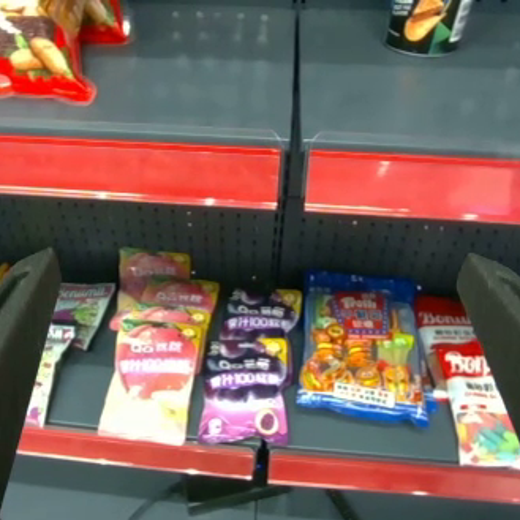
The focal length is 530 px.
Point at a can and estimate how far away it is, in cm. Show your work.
Pixel: (416, 26)
Opposite edges: (389, 27), (463, 27)
Apparent size = 463 - 389 = 74 px
Real size ≈ 6.0 cm
Distance from the camera = focal length × real size / apparent size = 530 × 6.0 / 74 = 43.0 cm
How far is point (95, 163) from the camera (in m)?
0.354
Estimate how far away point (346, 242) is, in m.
0.764
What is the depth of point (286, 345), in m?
0.708
